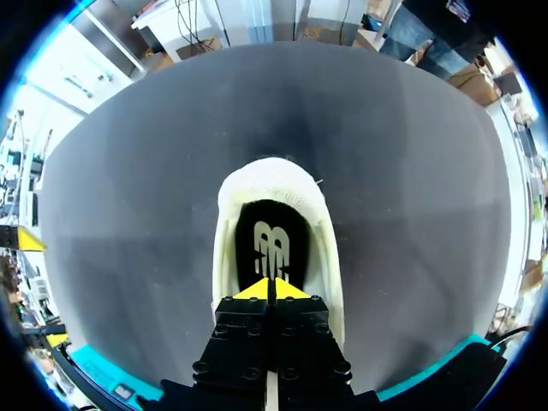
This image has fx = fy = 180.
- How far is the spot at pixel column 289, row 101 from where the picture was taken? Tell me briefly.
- 19.2 cm or so.
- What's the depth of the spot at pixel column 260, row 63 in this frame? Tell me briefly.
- Estimated at 19.7 cm.
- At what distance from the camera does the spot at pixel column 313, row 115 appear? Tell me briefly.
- 19.0 cm from the camera.
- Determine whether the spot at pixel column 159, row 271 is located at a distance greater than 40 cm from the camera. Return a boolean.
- false
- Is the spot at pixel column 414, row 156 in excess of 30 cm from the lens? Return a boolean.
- false
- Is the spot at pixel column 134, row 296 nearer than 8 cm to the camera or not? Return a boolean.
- false
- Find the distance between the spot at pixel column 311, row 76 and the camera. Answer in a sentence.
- It's roughly 19.2 cm from the lens.
